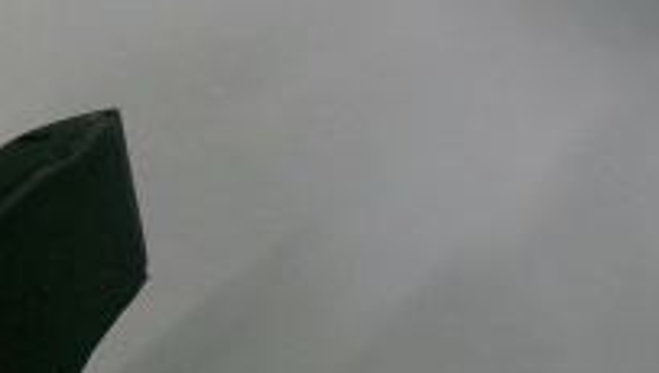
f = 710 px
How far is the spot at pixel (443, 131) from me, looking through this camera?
14.3 centimeters.
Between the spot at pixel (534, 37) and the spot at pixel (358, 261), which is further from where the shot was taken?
The spot at pixel (534, 37).
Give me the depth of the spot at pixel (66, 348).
8.0 centimeters.
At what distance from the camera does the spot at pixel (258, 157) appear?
14.0 centimeters.
